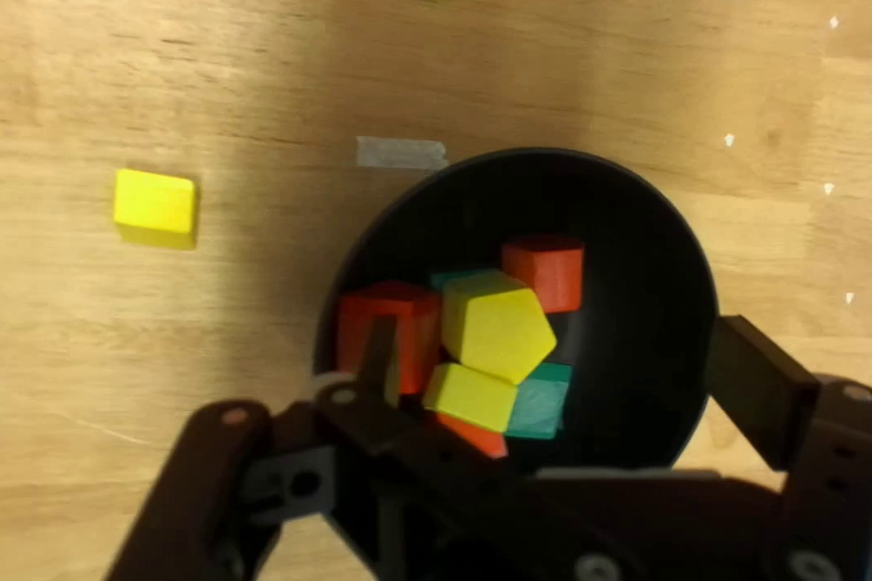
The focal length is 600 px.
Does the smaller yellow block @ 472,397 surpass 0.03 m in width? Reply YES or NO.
NO

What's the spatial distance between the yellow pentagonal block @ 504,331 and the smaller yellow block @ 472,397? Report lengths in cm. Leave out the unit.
2.7

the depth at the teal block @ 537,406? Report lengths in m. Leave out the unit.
0.246

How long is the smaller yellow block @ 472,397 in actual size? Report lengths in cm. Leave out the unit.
3.3

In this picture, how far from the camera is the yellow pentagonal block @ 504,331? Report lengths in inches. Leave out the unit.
8.8

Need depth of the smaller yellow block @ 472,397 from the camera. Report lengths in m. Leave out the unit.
0.221

